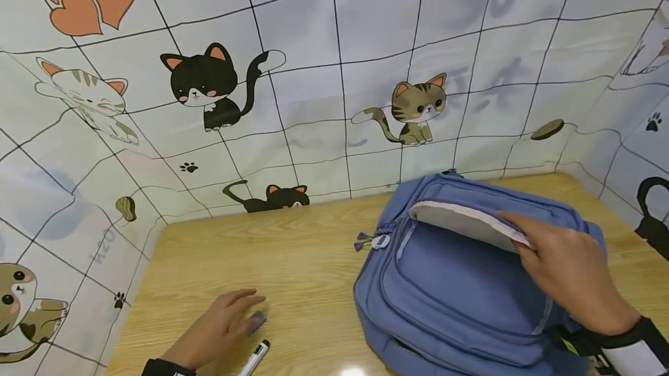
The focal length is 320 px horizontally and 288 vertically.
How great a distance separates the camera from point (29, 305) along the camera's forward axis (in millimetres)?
409

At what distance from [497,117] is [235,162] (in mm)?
534

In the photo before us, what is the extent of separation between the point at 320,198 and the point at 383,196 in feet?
0.497

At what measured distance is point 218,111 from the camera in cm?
53.5

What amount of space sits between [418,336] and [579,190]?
1.765ft

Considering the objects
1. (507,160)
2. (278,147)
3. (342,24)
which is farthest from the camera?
(507,160)

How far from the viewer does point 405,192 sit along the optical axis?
28.70 inches

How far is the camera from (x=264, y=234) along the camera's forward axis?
754 mm

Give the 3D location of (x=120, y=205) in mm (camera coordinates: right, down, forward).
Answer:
(-437, 39, 618)

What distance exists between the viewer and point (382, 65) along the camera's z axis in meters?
0.535

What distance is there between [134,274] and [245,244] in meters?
0.242

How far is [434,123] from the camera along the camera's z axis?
672mm

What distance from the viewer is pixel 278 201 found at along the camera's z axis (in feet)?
2.593

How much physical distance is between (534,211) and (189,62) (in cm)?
65.0

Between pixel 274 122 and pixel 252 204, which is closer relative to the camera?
pixel 274 122

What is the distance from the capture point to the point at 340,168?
72.8 centimetres

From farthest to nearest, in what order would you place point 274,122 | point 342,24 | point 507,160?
point 507,160 > point 274,122 > point 342,24

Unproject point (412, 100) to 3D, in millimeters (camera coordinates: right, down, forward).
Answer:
(143, -182, 611)

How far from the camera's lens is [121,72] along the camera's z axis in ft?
1.391

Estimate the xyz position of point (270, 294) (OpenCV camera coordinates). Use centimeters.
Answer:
(-12.7, 23.1, 62.8)

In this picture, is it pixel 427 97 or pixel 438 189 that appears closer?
pixel 427 97

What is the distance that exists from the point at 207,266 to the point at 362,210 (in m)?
0.379
